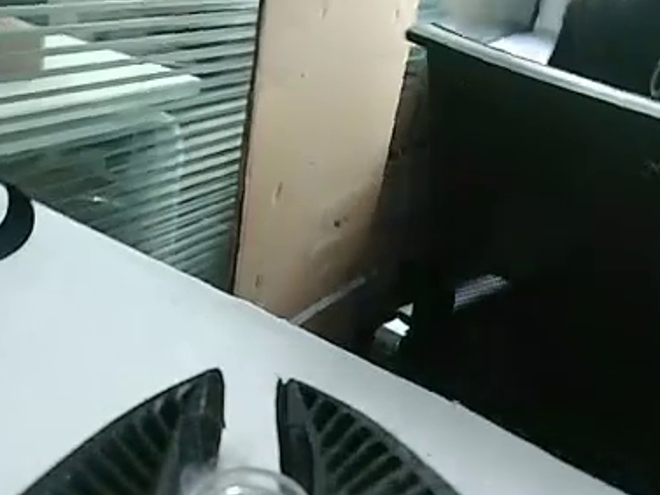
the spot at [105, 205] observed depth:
45.2 in
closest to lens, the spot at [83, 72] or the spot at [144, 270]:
the spot at [144, 270]
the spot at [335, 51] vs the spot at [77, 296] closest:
the spot at [77, 296]
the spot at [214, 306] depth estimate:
22.4 in
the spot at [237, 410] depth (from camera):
18.6 in
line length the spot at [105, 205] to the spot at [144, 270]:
23.3 in
